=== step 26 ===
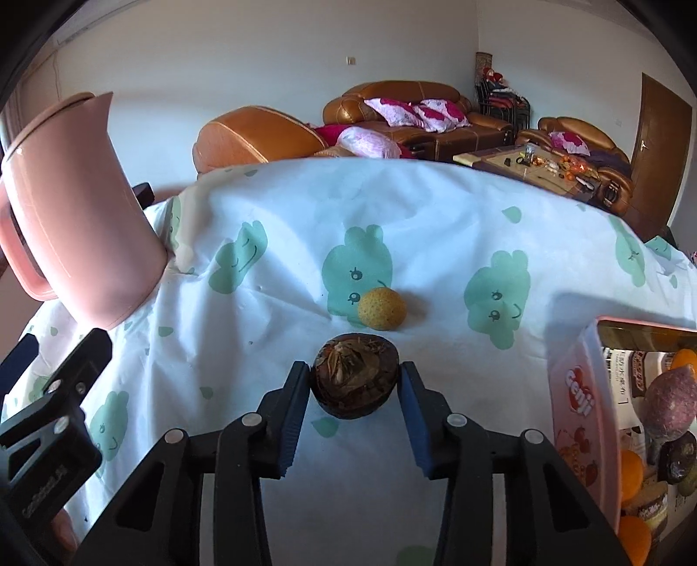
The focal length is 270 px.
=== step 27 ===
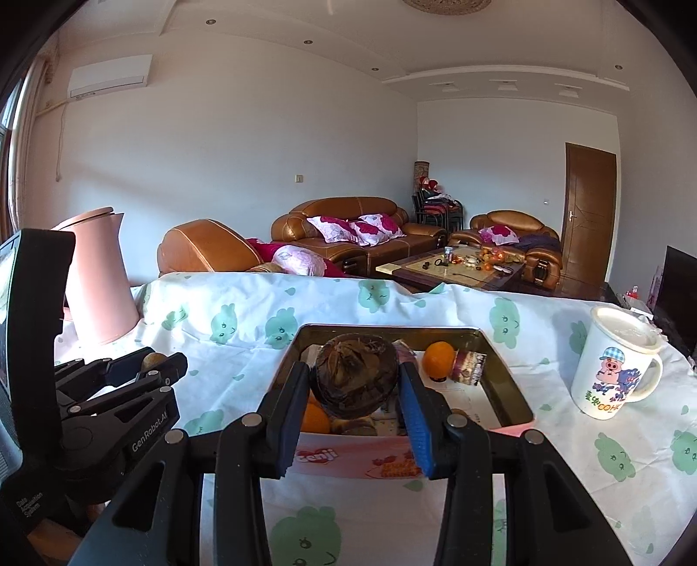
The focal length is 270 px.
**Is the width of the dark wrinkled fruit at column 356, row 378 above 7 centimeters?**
No

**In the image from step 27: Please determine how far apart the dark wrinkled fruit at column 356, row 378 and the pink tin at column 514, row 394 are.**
15.9 centimeters

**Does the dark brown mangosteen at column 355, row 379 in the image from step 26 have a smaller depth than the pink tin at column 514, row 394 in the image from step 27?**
Yes

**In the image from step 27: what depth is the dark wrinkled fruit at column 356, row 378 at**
10.7 centimeters

